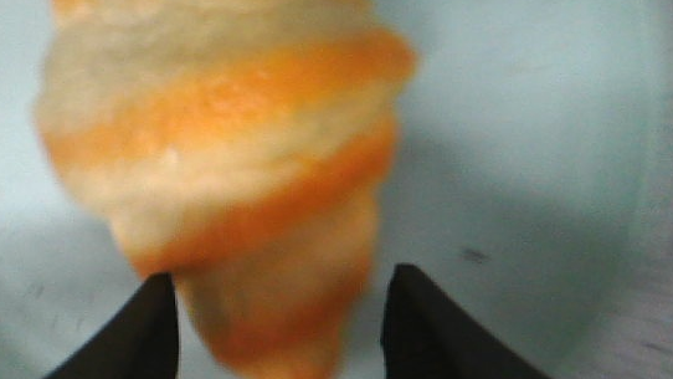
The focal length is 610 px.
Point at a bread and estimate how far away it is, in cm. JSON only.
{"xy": [214, 132], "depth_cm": 11.7}
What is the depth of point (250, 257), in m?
0.123
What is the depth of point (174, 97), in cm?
11.8
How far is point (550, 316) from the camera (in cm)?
16.6
